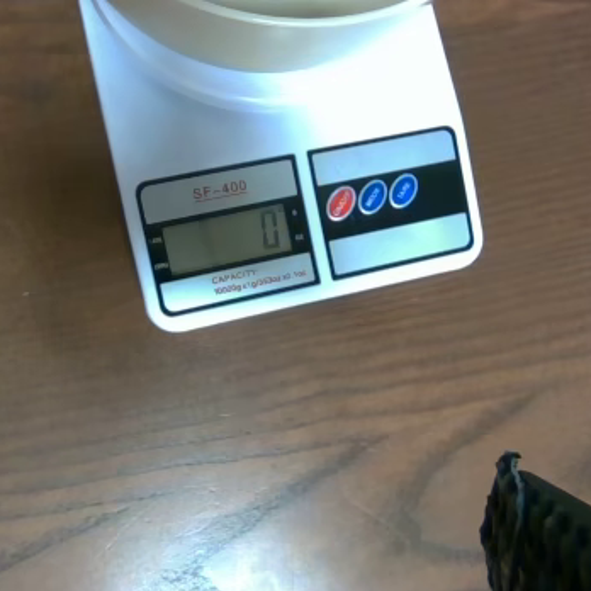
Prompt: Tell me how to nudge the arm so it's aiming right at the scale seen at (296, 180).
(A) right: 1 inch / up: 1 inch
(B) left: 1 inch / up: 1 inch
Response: (A) right: 1 inch / up: 1 inch

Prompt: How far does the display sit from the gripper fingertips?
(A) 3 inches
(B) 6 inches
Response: (B) 6 inches

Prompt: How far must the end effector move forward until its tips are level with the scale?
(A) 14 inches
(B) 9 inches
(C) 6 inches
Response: (C) 6 inches

